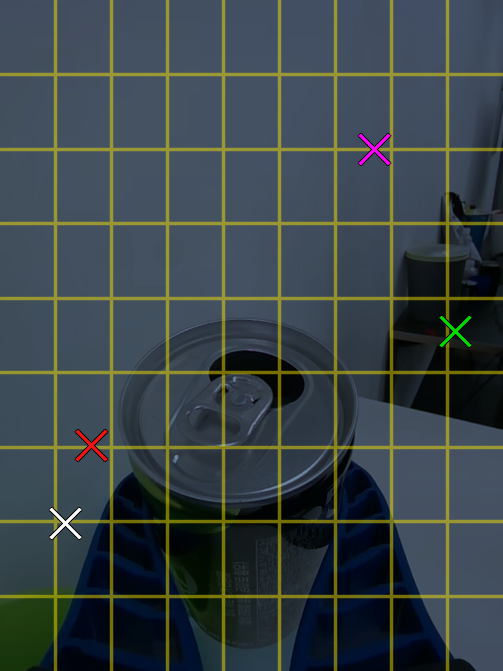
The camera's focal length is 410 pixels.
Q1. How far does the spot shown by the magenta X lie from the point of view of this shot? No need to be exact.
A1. 977 millimetres

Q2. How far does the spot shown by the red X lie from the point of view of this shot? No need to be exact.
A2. 413 millimetres

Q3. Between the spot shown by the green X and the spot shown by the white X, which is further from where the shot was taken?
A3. The spot shown by the green X

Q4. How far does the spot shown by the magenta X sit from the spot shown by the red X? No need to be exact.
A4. 914 millimetres

